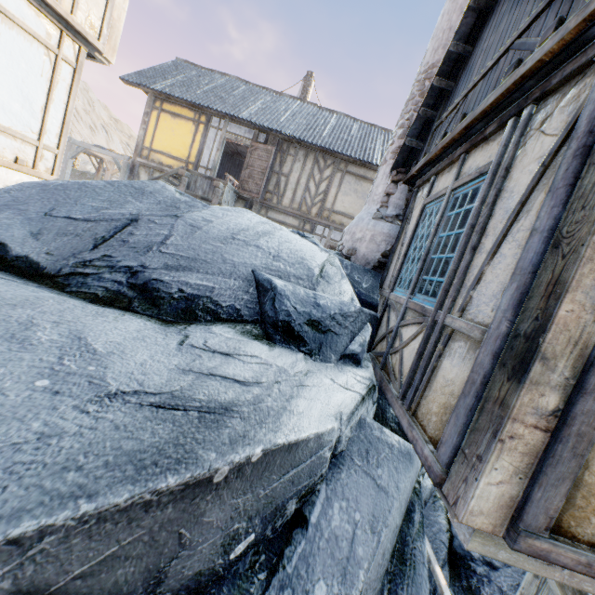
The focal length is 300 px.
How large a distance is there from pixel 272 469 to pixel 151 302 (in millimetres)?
2002

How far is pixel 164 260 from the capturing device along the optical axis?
10.9 ft

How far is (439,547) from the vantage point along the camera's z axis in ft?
14.4

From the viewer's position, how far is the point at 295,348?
3.33 meters

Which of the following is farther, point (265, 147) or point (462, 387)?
point (265, 147)

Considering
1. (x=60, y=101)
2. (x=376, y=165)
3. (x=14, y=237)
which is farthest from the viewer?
(x=376, y=165)

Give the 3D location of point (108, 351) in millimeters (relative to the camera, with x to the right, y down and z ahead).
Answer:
(-1284, 369, 2020)

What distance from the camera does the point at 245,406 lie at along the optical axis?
204cm

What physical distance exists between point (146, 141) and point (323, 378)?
1471cm

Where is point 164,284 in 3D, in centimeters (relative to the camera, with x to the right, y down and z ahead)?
(-137, -13, 305)

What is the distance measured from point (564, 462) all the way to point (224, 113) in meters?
14.5

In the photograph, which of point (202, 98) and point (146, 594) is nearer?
point (146, 594)

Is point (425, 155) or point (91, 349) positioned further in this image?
point (425, 155)

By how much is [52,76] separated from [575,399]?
30.0 feet

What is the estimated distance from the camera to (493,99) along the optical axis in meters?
2.69

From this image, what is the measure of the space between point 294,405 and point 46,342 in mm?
1718

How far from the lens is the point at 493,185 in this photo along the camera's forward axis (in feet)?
8.55

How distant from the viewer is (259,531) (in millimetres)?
2254

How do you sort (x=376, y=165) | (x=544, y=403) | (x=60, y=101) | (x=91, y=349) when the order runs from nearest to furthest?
(x=544, y=403) < (x=91, y=349) < (x=60, y=101) < (x=376, y=165)

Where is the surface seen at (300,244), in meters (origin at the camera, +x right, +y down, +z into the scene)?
(0.05, -0.79, 4.48)

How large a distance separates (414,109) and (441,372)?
5215 millimetres

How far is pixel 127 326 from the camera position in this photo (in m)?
2.43

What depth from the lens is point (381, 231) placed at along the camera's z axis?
533 cm
